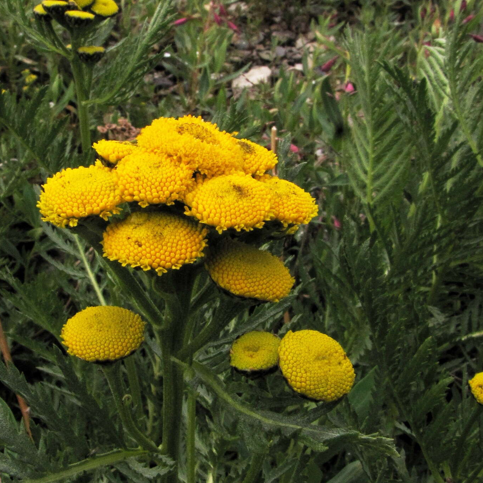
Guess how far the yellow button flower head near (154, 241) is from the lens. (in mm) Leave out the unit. 133
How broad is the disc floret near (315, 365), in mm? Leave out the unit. 12
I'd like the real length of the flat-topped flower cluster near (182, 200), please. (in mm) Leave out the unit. 38
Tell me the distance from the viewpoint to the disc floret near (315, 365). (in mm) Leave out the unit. 137
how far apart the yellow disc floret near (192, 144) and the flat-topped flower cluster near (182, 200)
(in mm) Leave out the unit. 9
